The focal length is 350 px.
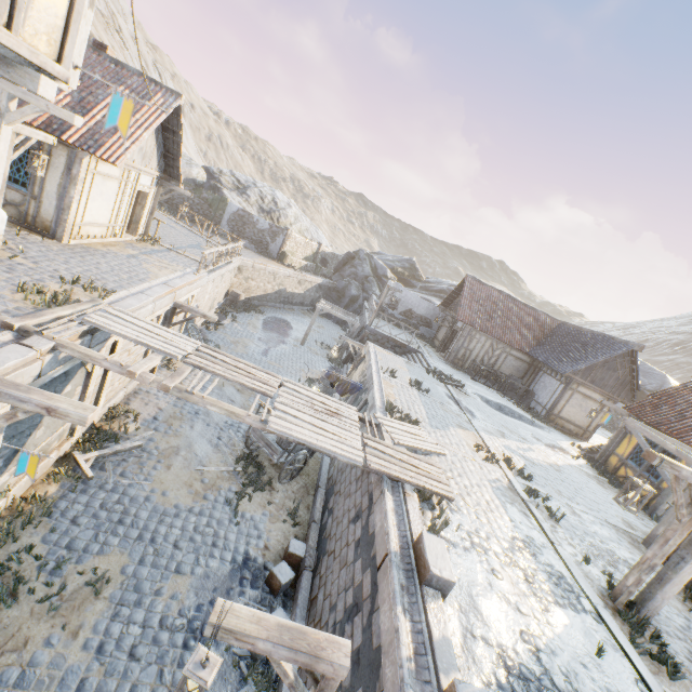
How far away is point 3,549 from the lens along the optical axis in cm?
595

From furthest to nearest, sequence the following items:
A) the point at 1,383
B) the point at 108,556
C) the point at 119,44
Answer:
the point at 119,44 → the point at 108,556 → the point at 1,383

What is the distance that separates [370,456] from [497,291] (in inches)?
866

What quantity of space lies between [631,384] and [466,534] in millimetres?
18943

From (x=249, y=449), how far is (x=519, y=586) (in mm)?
8034

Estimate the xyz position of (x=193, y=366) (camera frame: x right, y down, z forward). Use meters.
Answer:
(-3.23, 0.42, 7.30)

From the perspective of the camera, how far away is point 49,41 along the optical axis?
3648mm

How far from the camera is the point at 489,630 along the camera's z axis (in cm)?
480

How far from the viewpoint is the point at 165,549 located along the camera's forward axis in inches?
283

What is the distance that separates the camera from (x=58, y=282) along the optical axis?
8.48m

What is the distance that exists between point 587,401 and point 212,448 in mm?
20227

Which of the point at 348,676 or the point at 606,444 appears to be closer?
the point at 348,676

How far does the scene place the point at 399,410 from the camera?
11.1 metres

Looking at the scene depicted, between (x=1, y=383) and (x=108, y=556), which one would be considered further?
(x=108, y=556)

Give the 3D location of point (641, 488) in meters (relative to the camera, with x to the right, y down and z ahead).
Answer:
(5.02, 2.42, 5.88)

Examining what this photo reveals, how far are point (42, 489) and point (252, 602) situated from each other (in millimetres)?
4928

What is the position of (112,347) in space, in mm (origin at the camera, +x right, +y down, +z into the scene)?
(-5740, 40, 8523)

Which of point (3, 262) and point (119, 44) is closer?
point (3, 262)

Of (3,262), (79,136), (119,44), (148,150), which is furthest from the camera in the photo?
(119,44)

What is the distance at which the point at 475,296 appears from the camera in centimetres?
2438

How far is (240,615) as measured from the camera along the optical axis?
11.7 ft

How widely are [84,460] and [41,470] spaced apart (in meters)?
0.83

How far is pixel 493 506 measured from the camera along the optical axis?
26.6 ft
